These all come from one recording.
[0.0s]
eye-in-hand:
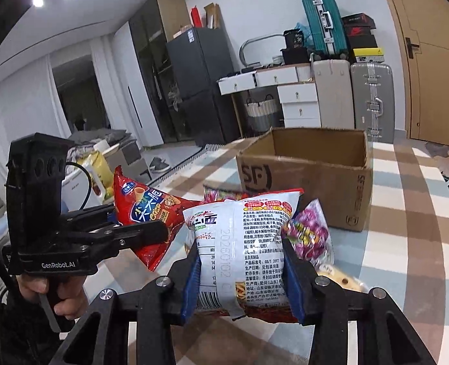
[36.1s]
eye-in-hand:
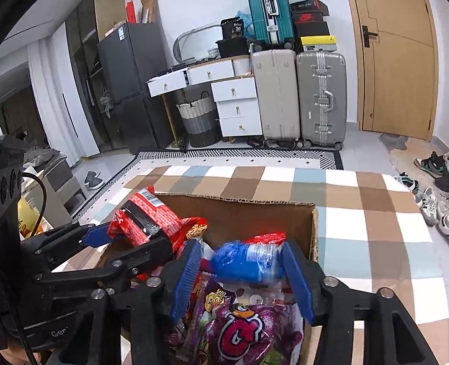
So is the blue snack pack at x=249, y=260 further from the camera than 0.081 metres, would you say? Yes.
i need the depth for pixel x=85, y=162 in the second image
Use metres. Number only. 3.07
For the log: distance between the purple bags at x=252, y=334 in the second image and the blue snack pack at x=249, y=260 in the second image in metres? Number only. 0.06
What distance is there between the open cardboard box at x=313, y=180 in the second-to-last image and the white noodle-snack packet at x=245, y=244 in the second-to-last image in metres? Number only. 0.21
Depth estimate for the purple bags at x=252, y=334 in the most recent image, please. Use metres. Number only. 0.09
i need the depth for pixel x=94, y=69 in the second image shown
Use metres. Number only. 2.09
